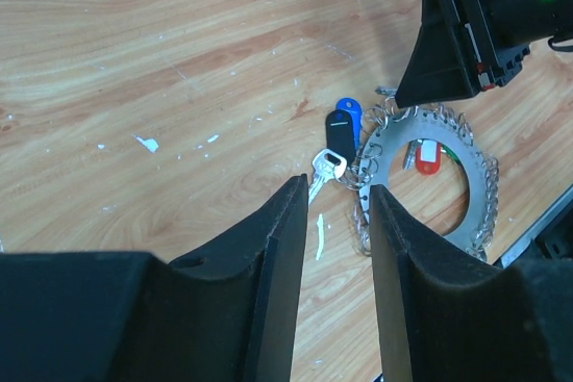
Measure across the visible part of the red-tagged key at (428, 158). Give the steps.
True size ≈ 3.1 cm
Opposite edges: (428, 139), (428, 174)
Apparent size = 174 − 139 = 35 px
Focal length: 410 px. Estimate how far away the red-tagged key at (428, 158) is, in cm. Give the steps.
Distance = focal length × true size ÷ apparent size = 410 × 3.1 ÷ 35 = 36.3 cm
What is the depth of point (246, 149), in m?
0.298
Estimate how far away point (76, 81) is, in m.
0.261
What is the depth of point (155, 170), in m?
0.268
